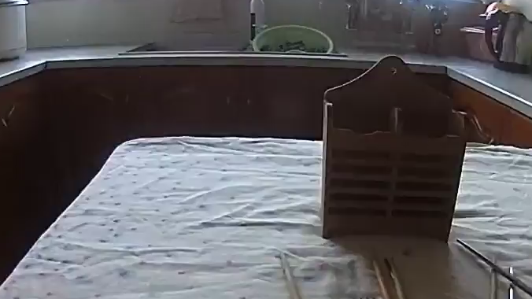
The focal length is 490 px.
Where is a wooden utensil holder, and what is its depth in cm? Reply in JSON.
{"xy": [393, 159], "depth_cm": 47.2}
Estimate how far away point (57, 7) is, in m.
2.105
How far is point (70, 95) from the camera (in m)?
1.641
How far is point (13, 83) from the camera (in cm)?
140.5
